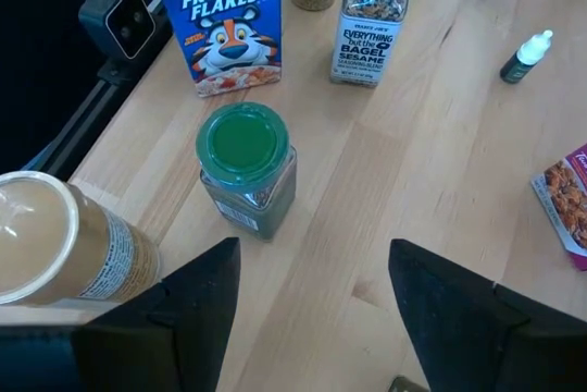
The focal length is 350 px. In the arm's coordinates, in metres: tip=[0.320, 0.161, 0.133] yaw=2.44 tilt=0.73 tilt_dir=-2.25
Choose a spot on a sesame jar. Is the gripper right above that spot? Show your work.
Sesame jar: pixel (366, 39)
Where the gripper would land: (305, 298)
Offset right in the picture ≈ 0.046 m
Offset up in the picture ≈ 0.171 m
Picture right, in the arm's axes = (cos(yaw), sin(yaw)) = (cos(2.44), sin(2.44)) = (-0.764, 0.645)
Picture up, in the arm's axes = (-sin(yaw), cos(yaw)) = (-0.645, -0.764)
Move = offset right · picture right + offset up · picture up = 0.046 · (-0.764, 0.645) + 0.171 · (-0.645, -0.764) = (-0.145, -0.101) m
Goal = tip + move = (0.320, 0.161) + (-0.145, -0.101) = (0.175, 0.060) m
Distance to move = √((-0.145)² + (-0.101)²) = 0.177 m
Lined up (within 0.02 m)? 0.177 ≥ 0.02, so no
